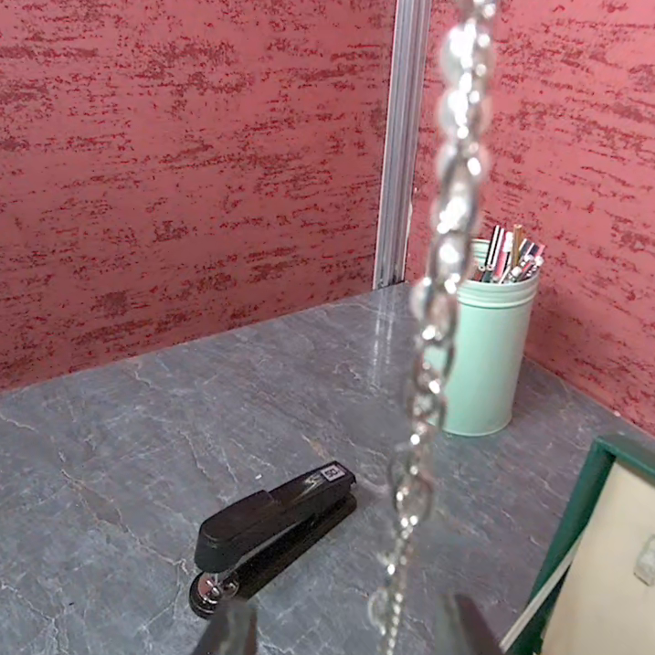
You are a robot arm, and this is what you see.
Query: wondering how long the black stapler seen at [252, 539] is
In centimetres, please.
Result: It's about 14.4 centimetres long.
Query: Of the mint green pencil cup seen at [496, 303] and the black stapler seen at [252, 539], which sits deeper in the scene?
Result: The mint green pencil cup is further.
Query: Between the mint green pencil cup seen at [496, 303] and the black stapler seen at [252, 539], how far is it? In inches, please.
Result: My estimate is 11.1 inches.
